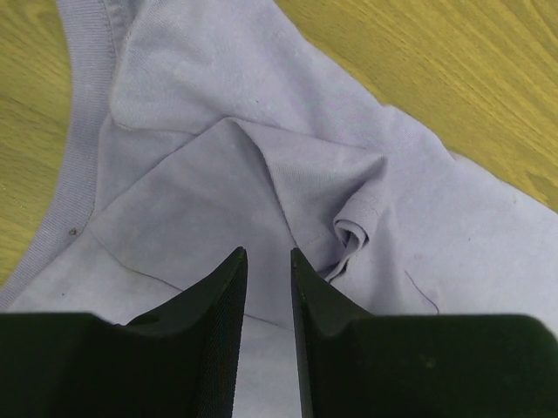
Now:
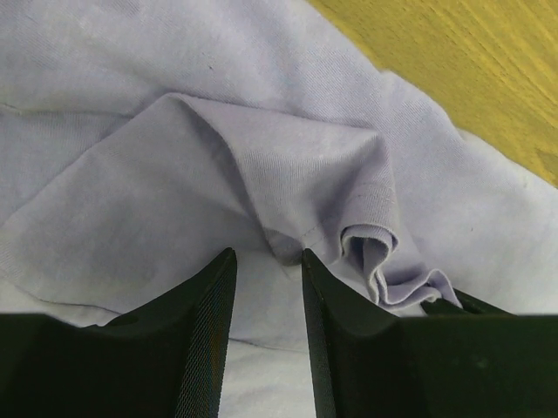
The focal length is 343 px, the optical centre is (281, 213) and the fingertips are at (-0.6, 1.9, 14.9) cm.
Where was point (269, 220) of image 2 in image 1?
[294, 218]
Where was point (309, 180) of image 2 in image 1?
[325, 188]
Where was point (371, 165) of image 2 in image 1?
[372, 179]
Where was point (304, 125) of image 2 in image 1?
[323, 145]
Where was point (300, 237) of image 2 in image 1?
[318, 233]
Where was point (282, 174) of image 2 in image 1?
[303, 181]
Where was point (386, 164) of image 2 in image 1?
[383, 177]
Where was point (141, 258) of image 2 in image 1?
[196, 241]
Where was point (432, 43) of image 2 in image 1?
[428, 84]
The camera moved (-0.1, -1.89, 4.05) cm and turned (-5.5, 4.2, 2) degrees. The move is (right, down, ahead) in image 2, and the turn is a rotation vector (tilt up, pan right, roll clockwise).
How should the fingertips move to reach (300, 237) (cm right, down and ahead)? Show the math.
Same point in image 1: (318, 233)
Lens distortion: small
With the camera's turn undone = (318, 233) rotated by (5.5, -4.2, -2) degrees = (293, 199)
Shift in y = 199 - 237 = -38 px
Pixels from centre = 199 - 213 = -14 px
Depth = (focal length * move down - pixels from centre * move ahead) / shift = (343 * (-1.89) - (-14) * 4.05) / (-38) = (-648.27 - (-56.7)) / (-38) = -591.57 / (-38) = 15.6 cm
Right of the camera = (x - centre x) * depth / focal length = (300 - 281) * 15.6 / 343 = 0.9 cm
Down from the camera = (y - centre y) * depth / focal length = (237 - 213) * 15.6 / 343 = 1.1 cm
From the fingertips = (right, down, depth) - fingertips = (0.9, 1.1, 15.6) - (-0.6, 1.9, 14.9) = (1.5, -0.8, 0.7) cm
Is that point where the fingertips would close? maybe
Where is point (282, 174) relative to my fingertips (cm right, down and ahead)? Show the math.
Same point in image 1: (303, 181)
Lens distortion: small
With the camera's turn undone = (303, 181) rotated by (5.5, -4.2, -2) degrees = (276, 147)
Shift in y = 147 - 174 = -27 px
Pixels from centre = 147 - 213 = -66 px
Depth = (focal length * move down - pixels from centre * move ahead) / shift = (343 * (-1.89) - (-66) * 4.05) / (-27) = (-648.27 - (-267.3)) / (-27) = -380.97 / (-27) = 14.1 cm
Right of the camera = (x - centre x) * depth / focal length = (282 - 281) * 14.1 / 343 = 0.0 cm
Down from the camera = (y - centre y) * depth / focal length = (174 - 213) * 14.1 / 343 = -1.6 cm
From the fingertips = (right, down, depth) - fingertips = (0.0, -1.6, 14.1) - (-0.6, 1.9, 14.9) = (0.6, -3.5, -0.8) cm
Is that point where the fingertips would close? no
